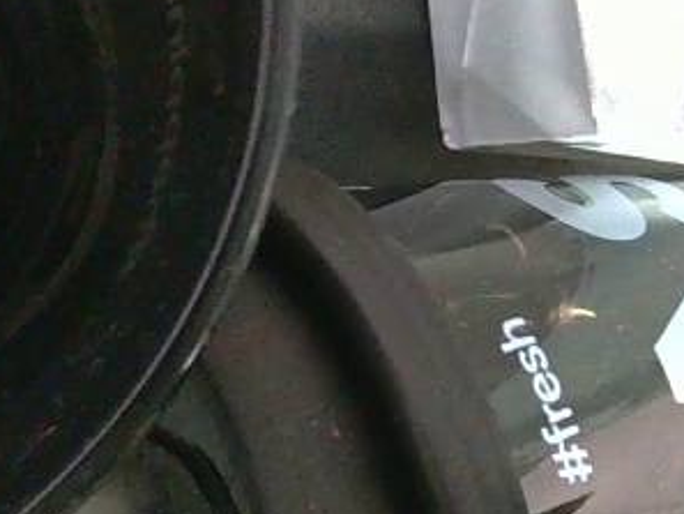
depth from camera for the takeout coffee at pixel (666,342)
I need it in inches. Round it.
It's 4 inches away.
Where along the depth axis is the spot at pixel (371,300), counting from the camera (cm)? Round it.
It's 9 centimeters away.
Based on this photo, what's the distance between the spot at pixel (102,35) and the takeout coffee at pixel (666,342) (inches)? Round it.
Best guess: 3 inches.
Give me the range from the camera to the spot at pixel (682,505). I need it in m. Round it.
It's about 0.10 meters away.
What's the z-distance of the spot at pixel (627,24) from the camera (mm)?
Approximately 116 millimeters.
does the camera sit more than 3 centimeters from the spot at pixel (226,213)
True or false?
True.
